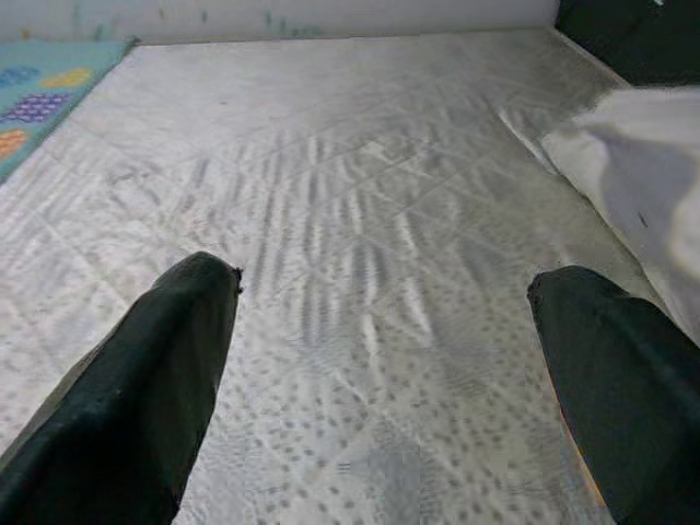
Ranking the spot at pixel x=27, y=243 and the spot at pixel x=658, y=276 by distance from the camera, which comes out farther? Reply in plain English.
Seen from the camera, of the spot at pixel x=27, y=243 and the spot at pixel x=658, y=276 the further one is the spot at pixel x=27, y=243.

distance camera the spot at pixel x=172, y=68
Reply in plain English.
The spot at pixel x=172, y=68 sits 1165 mm from the camera.

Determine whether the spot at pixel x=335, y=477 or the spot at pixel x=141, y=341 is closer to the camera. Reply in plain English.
Of the spot at pixel x=335, y=477 and the spot at pixel x=141, y=341, nearest the camera position is the spot at pixel x=141, y=341.

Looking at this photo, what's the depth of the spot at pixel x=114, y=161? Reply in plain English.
The spot at pixel x=114, y=161 sits 822 mm from the camera.

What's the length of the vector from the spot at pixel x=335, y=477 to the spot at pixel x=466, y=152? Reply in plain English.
The spot at pixel x=466, y=152 lies at a distance from the spot at pixel x=335, y=477 of about 613 mm.

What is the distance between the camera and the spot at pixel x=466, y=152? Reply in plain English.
The spot at pixel x=466, y=152 has a depth from the camera of 813 mm.

